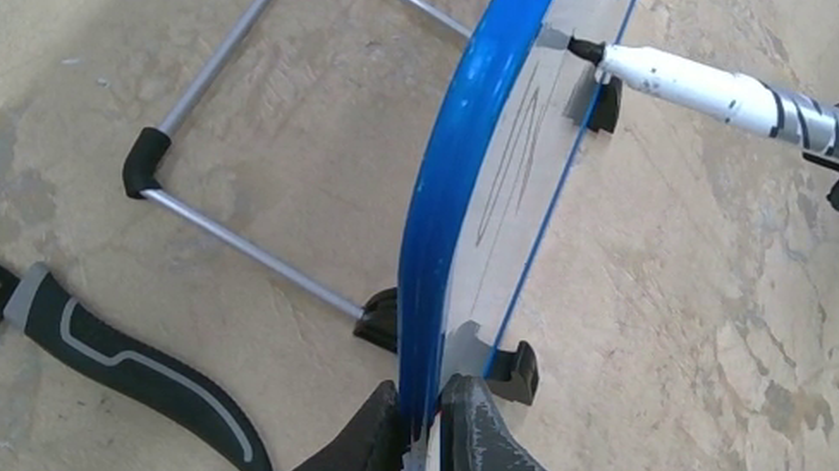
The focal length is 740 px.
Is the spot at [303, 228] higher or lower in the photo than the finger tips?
The spot at [303, 228] is higher in the photo.
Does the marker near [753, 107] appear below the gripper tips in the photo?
No.
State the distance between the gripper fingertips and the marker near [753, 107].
About 82 mm straight-line.
